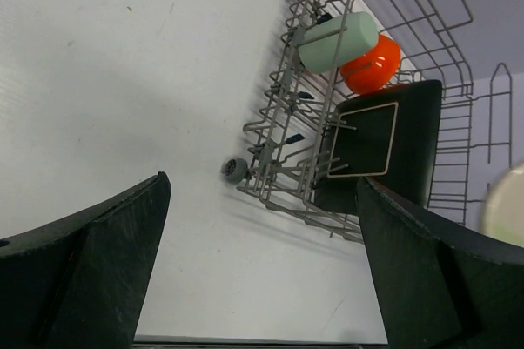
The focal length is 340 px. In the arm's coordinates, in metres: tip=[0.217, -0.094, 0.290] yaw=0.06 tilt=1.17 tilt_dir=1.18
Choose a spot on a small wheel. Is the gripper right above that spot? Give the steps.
Small wheel: pixel (235, 170)
Where the gripper would land: (75, 175)
Offset right in the image ≈ 0.179 m
Offset up in the image ≈ 0.008 m
Image right, in the arm's axes = (cos(yaw), sin(yaw)) = (cos(0.06), sin(0.06)) = (0.998, 0.060)
Image up, in the arm's axes = (-sin(yaw), cos(yaw)) = (-0.060, 0.998)
Move = offset right × image right + offset up × image up = 0.179 × (0.998, 0.060) + 0.008 × (-0.060, 0.998) = (0.178, 0.019) m
New position = tip + move = (0.217, -0.094) + (0.178, 0.019) = (0.395, -0.075) m
Distance to move = √(0.178² + 0.019²) = 0.179 m
Lined up (within 0.02 m)? 0.179 ≥ 0.02, so no
